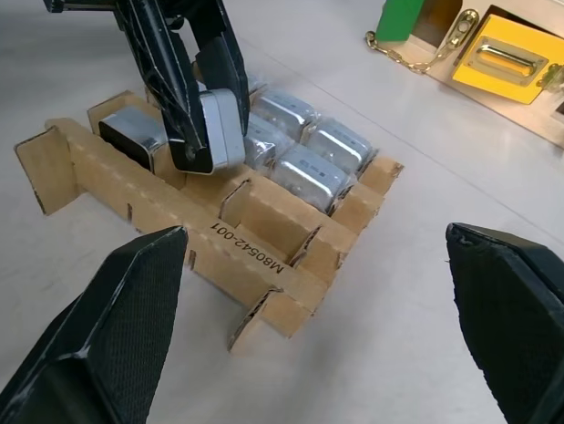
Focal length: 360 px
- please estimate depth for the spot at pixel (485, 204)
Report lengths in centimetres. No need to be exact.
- The camera is 34 cm from the spot at pixel (485, 204).
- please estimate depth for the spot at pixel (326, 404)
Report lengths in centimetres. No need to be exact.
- The camera is 18 cm from the spot at pixel (326, 404).
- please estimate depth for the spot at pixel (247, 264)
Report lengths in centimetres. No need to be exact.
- The camera is 18 cm from the spot at pixel (247, 264).
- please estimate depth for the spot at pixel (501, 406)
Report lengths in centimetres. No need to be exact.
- The camera is 7 cm from the spot at pixel (501, 406).
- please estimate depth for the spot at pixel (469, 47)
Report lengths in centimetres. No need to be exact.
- The camera is 39 cm from the spot at pixel (469, 47).
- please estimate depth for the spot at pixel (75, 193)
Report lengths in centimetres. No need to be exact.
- The camera is 22 cm from the spot at pixel (75, 193).
